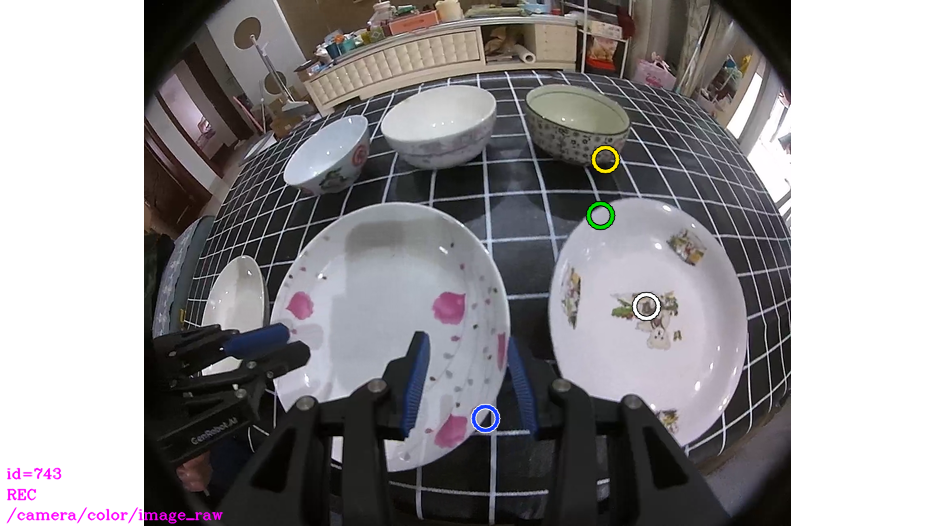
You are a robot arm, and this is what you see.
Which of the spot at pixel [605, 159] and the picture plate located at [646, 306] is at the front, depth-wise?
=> The nearer one is the picture plate located at [646, 306].
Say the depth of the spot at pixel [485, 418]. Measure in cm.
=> Its depth is about 14.0 cm.
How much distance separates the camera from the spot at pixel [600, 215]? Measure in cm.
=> Maybe 14.9 cm.
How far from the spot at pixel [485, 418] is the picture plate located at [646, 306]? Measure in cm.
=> They're about 13.7 cm apart.
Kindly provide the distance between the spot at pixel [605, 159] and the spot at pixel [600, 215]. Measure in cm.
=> It's about 7.8 cm.
